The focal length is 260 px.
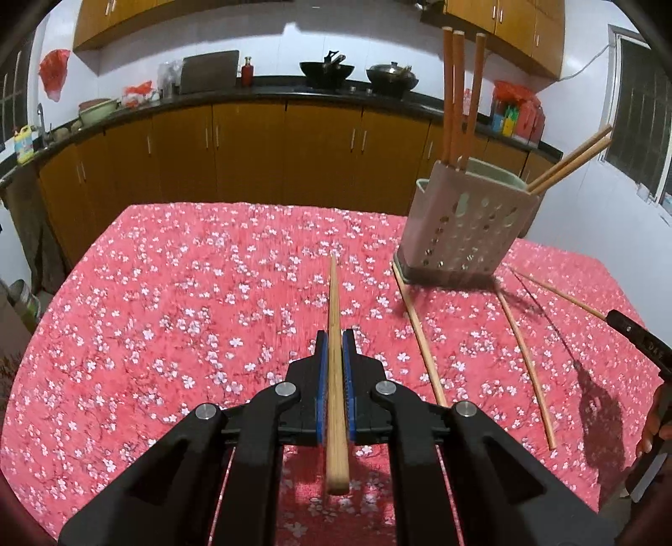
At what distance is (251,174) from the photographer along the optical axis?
127.8cm

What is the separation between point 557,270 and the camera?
0.381 m

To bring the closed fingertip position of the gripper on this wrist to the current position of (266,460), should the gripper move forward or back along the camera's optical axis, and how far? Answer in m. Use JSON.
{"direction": "back", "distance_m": 0.085}

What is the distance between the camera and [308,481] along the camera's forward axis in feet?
0.428

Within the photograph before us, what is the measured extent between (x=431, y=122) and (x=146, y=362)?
4.873 ft

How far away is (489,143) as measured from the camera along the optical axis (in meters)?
1.230

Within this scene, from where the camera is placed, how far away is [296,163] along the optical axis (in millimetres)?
1266

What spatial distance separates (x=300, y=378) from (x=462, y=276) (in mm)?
268

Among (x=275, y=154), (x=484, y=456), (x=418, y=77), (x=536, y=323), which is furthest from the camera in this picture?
(x=418, y=77)

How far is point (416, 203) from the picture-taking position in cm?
25.7

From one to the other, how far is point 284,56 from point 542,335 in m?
1.911

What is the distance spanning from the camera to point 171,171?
117.2 cm

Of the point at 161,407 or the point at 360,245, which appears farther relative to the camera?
the point at 360,245

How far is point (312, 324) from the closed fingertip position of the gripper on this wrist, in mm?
104

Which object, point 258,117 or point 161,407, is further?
point 258,117

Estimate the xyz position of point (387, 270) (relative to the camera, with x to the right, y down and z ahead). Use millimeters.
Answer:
(61, -3, 303)

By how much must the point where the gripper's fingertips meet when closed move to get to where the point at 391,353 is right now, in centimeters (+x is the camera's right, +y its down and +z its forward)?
(5.0, 3.6, 8.8)

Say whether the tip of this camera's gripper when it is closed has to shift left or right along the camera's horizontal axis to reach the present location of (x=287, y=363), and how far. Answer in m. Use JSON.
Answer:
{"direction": "left", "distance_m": 0.038}

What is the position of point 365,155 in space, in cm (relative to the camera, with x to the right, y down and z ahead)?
(15.8, -62.2, 127.0)

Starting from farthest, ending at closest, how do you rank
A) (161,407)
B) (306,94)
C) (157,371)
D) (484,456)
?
(306,94) → (157,371) → (161,407) → (484,456)

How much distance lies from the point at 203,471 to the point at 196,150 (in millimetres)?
1470

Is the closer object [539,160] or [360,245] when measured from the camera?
[360,245]

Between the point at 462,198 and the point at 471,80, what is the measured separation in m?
2.049

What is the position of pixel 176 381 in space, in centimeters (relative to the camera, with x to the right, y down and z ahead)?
(-12.8, 8.8, 16.6)

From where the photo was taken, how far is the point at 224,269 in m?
0.270

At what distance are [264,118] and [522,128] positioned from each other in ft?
5.813

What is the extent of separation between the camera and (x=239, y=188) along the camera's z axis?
51.95 inches
